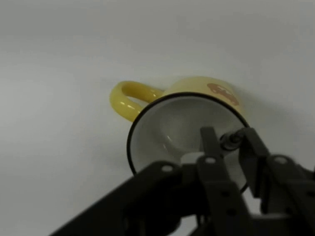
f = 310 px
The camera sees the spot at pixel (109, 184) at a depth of 35.1 cm.
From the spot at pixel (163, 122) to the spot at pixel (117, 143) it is 6.7 cm.
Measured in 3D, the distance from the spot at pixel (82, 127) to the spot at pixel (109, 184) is 7.3 cm.
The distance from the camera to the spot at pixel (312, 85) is 26.4 cm.
